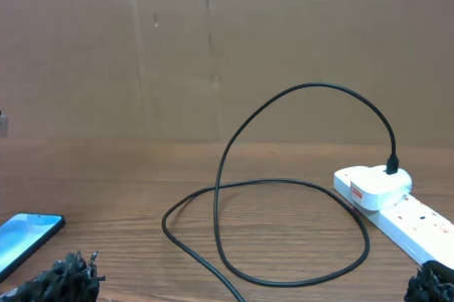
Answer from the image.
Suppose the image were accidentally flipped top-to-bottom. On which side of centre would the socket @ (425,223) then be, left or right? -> right
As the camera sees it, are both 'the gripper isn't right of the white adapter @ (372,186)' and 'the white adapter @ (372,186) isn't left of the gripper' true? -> yes
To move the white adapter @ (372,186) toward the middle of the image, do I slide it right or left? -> left
